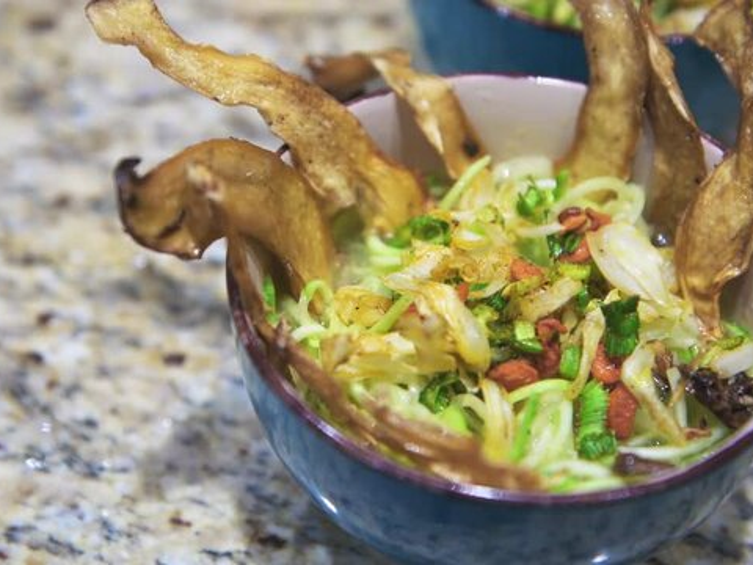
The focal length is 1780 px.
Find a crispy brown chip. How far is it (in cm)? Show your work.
Pixel: (372, 416)
Edge pixels: (228, 262), (538, 488)
Span in pixels = √((538 − 228)² + (488 − 262)²) = 384 px
Physical span ≈ 9.0 cm
Depth = focal length × physical span / span in pixels = 1780 × 9.0 / 384 = 41.7 cm
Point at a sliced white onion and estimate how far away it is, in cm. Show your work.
Pixel: (629, 261)
Edge pixels: (598, 229), (669, 302)
Span in pixels = √((669 − 598)² + (302 − 229)²) = 102 px
Physical span ≈ 2.6 cm
Depth = focal length × physical span / span in pixels = 1780 × 2.6 / 102 = 45.4 cm
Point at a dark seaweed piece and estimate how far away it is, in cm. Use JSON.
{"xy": [725, 396], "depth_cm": 43.9}
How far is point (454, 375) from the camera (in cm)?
44.3
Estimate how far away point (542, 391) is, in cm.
44.1
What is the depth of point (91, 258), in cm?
59.7
